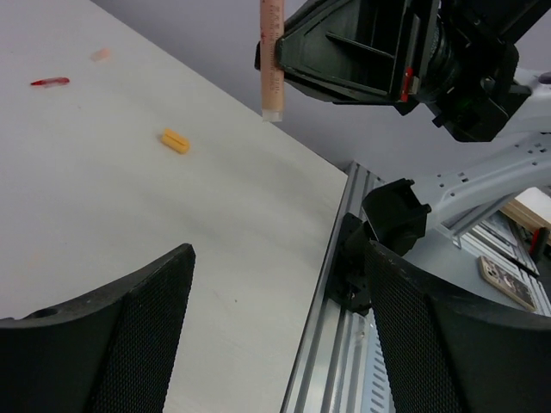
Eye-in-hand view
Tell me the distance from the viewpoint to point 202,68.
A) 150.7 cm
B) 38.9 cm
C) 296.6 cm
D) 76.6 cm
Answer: D)
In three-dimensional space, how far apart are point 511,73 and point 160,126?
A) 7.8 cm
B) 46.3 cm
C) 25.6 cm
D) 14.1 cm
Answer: B)
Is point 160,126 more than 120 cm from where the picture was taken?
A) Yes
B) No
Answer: B)
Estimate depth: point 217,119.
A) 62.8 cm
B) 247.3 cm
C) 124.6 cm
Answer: A)
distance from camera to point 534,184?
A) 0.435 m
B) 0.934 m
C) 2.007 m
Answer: A)
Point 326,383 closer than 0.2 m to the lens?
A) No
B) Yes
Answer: A)
